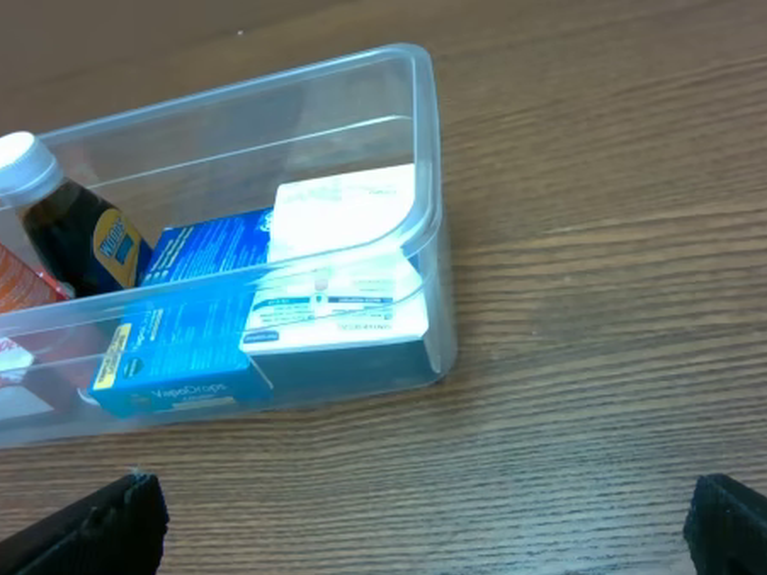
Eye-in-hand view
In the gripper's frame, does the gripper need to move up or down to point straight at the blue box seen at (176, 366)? down
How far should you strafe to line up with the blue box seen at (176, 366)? left: 4.3 in
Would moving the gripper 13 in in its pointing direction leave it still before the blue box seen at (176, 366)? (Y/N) N
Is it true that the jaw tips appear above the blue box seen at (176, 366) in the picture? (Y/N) N
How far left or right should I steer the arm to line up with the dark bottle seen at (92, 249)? left: 6.4 in
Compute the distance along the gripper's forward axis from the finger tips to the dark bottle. 7.3 in
